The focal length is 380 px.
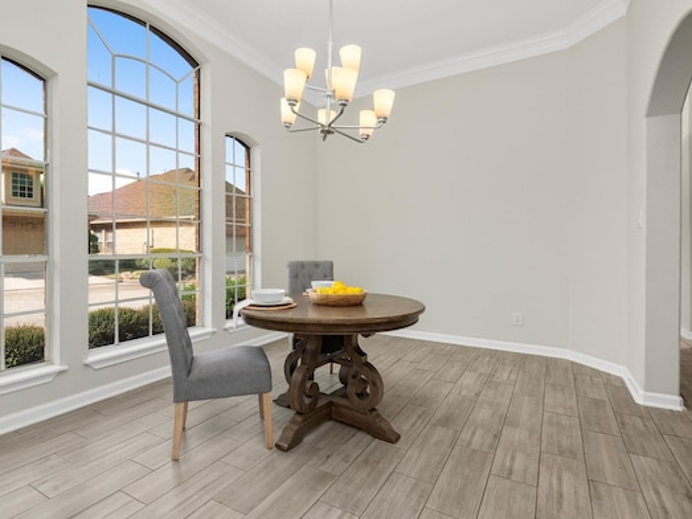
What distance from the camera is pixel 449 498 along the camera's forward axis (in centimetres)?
173

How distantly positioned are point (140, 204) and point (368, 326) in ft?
7.49

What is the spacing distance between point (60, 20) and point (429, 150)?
3.53 meters

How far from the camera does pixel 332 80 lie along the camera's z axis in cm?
221

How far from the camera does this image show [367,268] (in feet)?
16.0

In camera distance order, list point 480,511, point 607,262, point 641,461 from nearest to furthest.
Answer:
point 480,511 < point 641,461 < point 607,262

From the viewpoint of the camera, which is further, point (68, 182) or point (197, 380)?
point (68, 182)

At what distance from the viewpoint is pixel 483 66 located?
4.16m

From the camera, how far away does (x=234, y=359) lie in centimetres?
208

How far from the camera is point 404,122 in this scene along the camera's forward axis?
4583 millimetres

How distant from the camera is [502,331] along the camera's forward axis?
4.17 m

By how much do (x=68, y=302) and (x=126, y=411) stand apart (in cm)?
83

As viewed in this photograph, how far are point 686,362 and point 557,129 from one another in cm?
255

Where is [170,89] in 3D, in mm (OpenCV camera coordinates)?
(-1563, -1508, 3269)

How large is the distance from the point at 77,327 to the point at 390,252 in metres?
3.29

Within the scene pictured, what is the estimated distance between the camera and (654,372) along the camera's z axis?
110 inches

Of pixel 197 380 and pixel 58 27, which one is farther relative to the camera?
pixel 58 27

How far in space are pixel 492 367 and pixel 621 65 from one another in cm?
282

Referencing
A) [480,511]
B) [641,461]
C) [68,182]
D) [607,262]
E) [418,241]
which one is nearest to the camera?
[480,511]

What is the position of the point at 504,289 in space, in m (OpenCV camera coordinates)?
(1.66, 0.31, 4.15)

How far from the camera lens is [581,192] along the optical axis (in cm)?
373

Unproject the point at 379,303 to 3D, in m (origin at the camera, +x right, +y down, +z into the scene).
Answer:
(0.20, 0.28, 2.44)

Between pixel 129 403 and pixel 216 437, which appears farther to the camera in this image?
pixel 129 403
